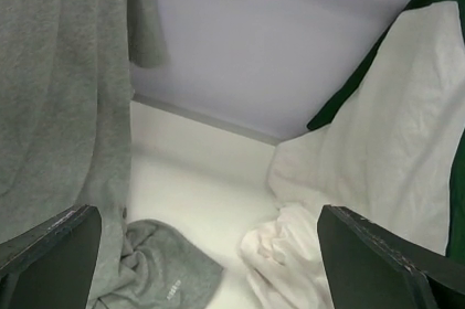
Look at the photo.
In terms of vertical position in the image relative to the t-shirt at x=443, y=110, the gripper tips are further down.
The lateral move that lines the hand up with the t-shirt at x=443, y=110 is 0.213 m to the right.
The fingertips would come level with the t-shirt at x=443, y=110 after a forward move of 0.207 m.
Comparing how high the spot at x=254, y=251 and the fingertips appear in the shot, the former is lower.
